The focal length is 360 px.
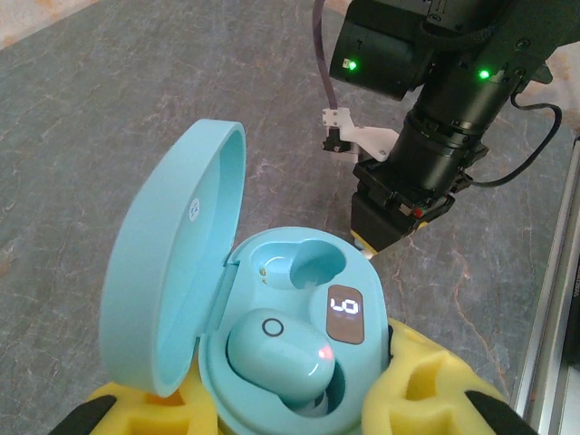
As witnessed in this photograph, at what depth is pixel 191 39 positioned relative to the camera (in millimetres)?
514

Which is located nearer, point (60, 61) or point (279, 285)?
point (279, 285)

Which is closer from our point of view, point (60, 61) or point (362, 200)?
point (362, 200)

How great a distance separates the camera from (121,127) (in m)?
0.418

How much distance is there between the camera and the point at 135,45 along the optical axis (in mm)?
492

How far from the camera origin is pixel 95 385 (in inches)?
11.24

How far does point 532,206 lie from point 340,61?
348 mm

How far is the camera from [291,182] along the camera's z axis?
41.2 centimetres

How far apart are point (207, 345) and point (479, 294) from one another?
1.242 ft

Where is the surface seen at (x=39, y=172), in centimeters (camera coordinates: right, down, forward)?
(-26.0, -4.8, 37.4)

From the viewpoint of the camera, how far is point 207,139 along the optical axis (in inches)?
2.70

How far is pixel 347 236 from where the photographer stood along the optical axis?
38.7cm

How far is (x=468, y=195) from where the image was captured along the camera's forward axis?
0.440 metres

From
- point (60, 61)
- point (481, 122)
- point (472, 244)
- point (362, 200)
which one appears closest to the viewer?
point (481, 122)

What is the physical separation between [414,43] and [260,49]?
0.342 m

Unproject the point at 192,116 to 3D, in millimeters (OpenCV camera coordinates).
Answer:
(-115, -127, 442)

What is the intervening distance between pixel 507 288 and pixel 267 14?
0.520 meters

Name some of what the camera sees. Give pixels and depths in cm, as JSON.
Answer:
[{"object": "charging case", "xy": [181, 263], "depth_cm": 7.8}]
